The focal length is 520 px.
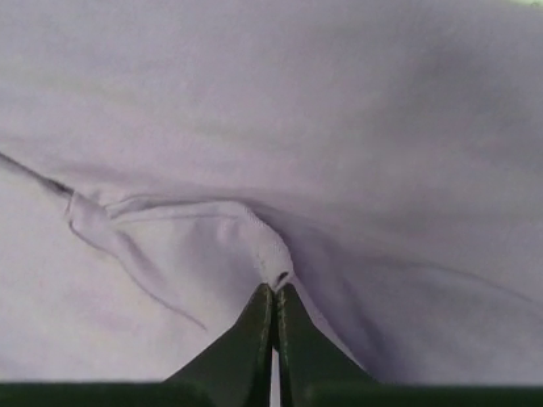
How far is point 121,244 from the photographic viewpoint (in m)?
0.199

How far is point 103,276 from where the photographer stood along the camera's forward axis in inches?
8.44

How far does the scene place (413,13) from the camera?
0.470 ft

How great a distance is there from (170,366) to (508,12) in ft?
0.571

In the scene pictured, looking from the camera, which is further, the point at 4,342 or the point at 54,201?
the point at 4,342

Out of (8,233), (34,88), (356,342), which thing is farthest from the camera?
(8,233)

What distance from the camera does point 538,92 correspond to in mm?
135

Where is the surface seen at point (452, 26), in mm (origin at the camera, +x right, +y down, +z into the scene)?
(49, -48, 140)

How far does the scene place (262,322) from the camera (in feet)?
0.360

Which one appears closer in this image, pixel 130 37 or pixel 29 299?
pixel 130 37

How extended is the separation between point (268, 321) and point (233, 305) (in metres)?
0.068

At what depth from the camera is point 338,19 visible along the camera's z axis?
0.497 feet

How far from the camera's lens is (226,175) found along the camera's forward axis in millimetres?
177

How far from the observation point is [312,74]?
0.157 meters

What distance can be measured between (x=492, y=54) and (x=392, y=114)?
30mm

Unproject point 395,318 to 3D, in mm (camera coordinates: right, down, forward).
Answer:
(39, 37, 163)

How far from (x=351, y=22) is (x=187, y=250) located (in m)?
0.094

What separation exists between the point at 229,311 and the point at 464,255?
8.1 cm

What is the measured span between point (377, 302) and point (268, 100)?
0.240 feet

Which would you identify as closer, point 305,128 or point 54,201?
point 305,128

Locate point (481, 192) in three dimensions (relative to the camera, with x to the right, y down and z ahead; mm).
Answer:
(59, -3, 143)

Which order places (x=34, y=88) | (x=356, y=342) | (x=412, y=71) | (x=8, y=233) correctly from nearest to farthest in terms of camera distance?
(x=412, y=71) < (x=356, y=342) < (x=34, y=88) < (x=8, y=233)

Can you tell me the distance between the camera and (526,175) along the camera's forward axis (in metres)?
0.138
